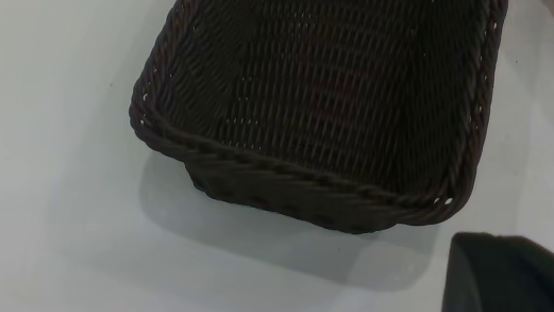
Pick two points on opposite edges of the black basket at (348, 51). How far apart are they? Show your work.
Physical size ~ 20.5 cm
Edge pixels: (170, 11), (494, 65)
Size in the image = sqrt((494 - 170)**2 + (65 - 11)**2) = 328 px
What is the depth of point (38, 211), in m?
0.47
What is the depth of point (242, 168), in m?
0.37
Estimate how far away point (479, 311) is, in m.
0.10
